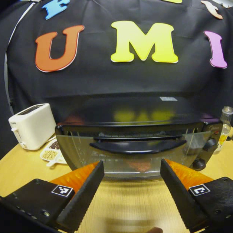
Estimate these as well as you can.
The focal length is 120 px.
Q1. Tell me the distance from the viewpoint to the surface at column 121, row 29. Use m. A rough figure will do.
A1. 0.44 m

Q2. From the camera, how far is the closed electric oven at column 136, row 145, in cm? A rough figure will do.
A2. 17 cm

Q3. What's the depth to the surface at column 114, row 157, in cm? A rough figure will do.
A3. 19 cm

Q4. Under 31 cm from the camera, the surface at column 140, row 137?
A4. yep

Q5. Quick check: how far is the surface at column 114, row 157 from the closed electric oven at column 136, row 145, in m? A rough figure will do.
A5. 0.04 m

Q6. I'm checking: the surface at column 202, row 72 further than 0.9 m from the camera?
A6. nope

